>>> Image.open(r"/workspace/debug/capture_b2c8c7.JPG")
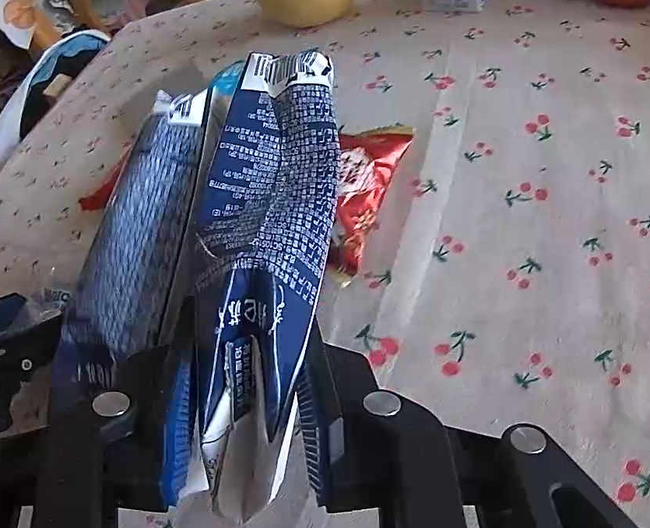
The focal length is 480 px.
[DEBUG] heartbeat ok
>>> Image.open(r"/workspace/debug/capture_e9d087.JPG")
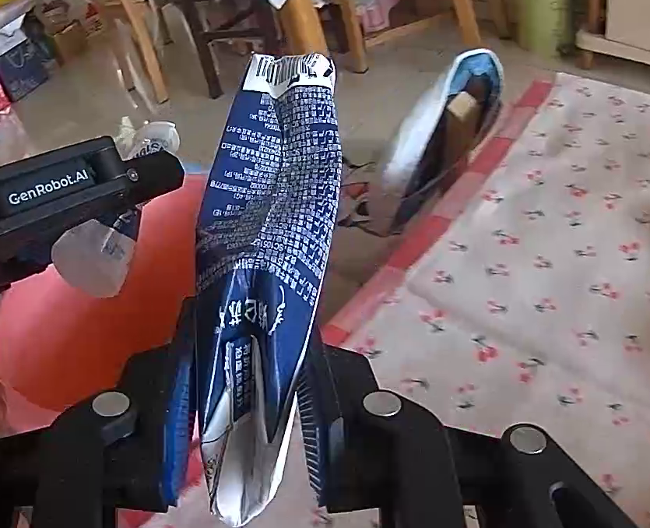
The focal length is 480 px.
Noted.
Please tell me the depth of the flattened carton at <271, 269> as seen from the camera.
3.9 inches
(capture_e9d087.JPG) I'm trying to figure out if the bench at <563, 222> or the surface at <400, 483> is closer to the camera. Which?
the surface at <400, 483>
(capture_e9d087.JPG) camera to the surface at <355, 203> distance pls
25.9 inches
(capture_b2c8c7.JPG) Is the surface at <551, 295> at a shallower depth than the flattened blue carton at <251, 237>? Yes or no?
no
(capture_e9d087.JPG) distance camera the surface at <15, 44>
89.0 inches
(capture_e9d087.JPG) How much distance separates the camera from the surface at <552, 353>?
9.6 inches
